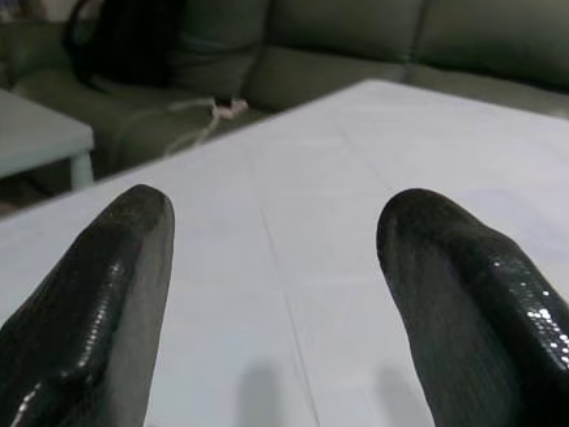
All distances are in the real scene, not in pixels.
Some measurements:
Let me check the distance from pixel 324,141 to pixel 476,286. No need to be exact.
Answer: Measured point to point, pixel 324,141 and pixel 476,286 are 46 centimetres apart.
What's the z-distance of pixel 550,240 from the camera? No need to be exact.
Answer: The depth of pixel 550,240 is 38 centimetres.
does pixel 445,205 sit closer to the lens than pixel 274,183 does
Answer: yes
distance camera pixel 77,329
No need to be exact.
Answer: The picture puts pixel 77,329 at a depth of 6 centimetres.
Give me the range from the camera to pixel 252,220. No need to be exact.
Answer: Relative to the camera, pixel 252,220 sits at a depth of 36 centimetres.
